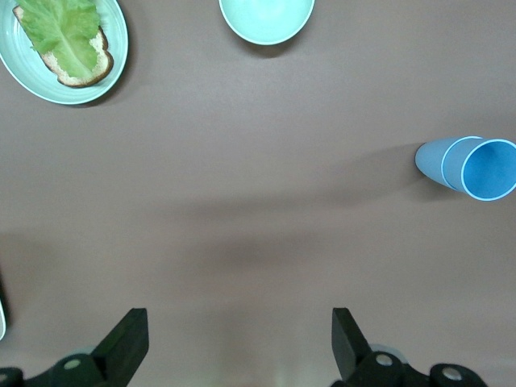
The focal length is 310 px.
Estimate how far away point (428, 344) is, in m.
0.61
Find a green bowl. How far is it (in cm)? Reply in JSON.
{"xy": [262, 22], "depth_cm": 46.7}
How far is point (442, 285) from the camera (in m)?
0.58
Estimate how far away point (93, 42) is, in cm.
46.8
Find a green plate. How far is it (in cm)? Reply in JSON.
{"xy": [22, 60], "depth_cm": 48.0}
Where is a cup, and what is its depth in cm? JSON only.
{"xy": [473, 165], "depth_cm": 46.8}
